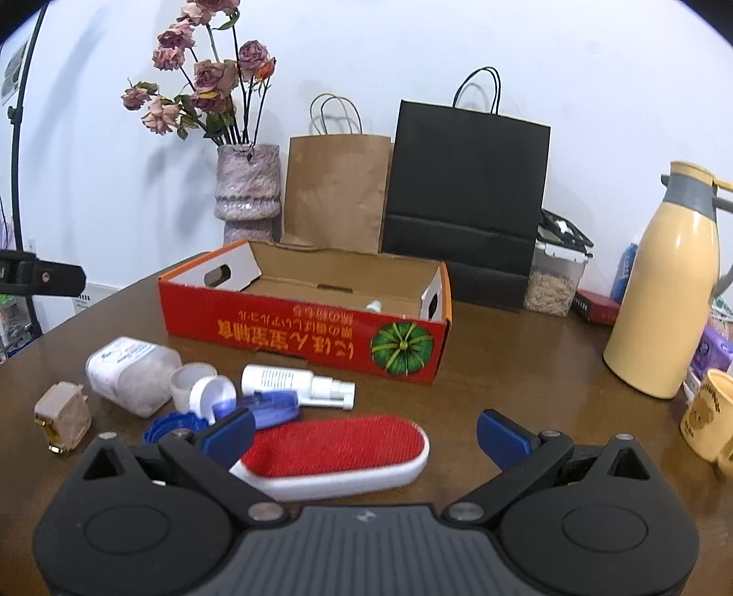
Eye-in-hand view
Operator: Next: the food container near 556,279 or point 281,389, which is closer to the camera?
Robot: point 281,389
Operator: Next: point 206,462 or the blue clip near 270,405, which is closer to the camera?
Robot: point 206,462
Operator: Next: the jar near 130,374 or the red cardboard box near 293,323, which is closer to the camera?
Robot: the jar
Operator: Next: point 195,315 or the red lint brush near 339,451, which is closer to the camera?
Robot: the red lint brush near 339,451
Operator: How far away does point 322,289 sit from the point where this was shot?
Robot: 54.1 cm
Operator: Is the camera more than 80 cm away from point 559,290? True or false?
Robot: false
